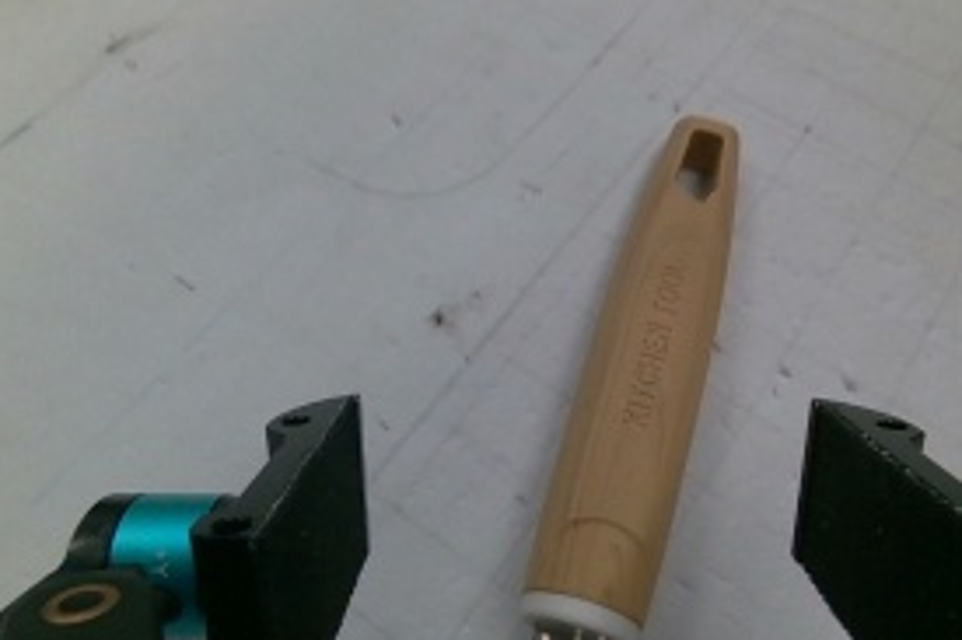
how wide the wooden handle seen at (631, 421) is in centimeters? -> roughly 2.1 centimetres
